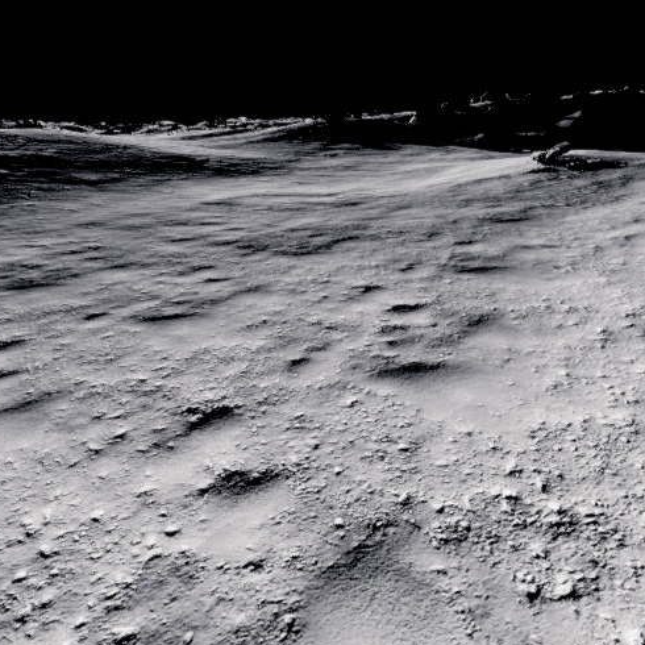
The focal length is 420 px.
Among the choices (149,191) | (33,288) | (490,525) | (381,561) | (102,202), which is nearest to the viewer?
(381,561)

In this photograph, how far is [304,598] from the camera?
8.60 ft

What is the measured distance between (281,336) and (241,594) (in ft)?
12.1

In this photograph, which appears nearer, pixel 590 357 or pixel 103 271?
pixel 590 357

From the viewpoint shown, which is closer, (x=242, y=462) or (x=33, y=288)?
(x=242, y=462)

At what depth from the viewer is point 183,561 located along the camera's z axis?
2897 mm

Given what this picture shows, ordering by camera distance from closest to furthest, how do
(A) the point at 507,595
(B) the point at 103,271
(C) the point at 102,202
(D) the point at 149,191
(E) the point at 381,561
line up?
(A) the point at 507,595 → (E) the point at 381,561 → (B) the point at 103,271 → (C) the point at 102,202 → (D) the point at 149,191

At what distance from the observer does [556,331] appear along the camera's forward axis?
5.68 metres

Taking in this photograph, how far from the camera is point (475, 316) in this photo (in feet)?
20.6

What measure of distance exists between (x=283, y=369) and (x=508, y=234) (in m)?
7.58

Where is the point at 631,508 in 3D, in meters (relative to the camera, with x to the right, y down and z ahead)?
(2.11, 1.26, 3.00)

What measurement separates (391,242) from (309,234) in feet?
8.73

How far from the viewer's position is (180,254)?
10665 mm

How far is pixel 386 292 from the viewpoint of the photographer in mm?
7398

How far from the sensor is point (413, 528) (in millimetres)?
3020

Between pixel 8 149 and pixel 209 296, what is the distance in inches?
983

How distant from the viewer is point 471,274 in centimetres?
800

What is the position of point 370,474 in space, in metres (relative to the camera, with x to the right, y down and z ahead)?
(0.39, 1.22, 3.52)

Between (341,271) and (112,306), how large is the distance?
173 inches

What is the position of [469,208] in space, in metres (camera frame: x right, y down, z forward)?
(4.66, -3.66, 13.20)

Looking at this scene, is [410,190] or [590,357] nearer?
[590,357]

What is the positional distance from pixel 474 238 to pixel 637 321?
5.04 m

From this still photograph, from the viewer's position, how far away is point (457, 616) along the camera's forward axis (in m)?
2.47
